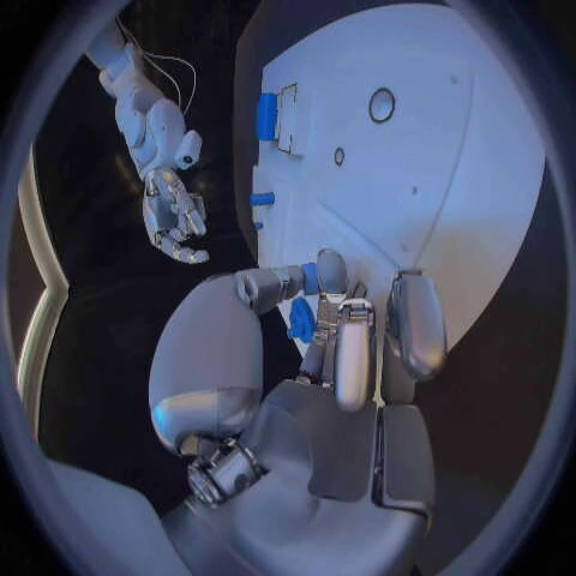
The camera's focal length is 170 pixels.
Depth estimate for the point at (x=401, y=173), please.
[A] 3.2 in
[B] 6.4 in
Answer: A
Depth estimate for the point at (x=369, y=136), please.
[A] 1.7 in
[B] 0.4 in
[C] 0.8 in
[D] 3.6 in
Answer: D
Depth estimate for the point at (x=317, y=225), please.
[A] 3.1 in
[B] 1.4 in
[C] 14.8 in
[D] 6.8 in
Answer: D
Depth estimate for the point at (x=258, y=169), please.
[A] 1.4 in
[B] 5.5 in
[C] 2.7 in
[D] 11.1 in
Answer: D
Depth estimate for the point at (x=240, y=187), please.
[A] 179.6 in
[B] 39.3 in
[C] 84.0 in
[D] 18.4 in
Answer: D
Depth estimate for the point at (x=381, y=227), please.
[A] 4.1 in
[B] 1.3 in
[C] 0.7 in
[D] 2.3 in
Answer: A
